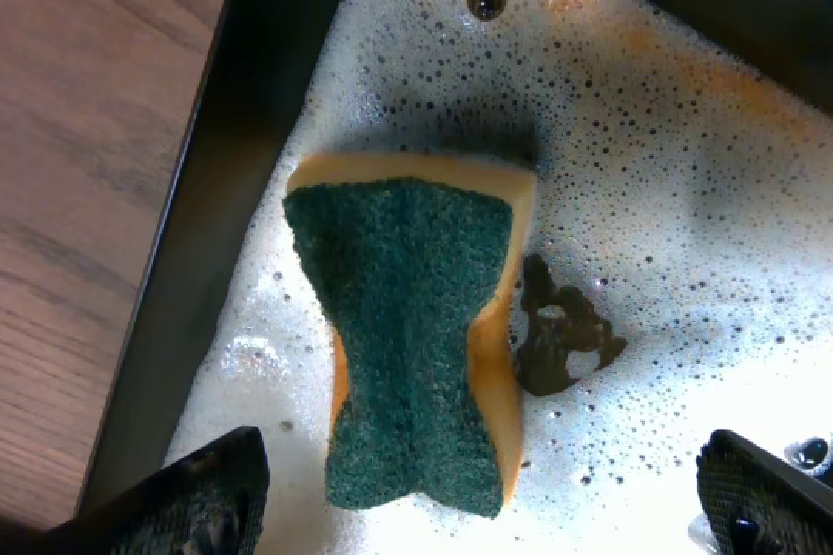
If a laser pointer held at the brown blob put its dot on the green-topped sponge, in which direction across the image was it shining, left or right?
Left.
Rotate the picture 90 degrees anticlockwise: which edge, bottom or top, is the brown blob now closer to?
Top.
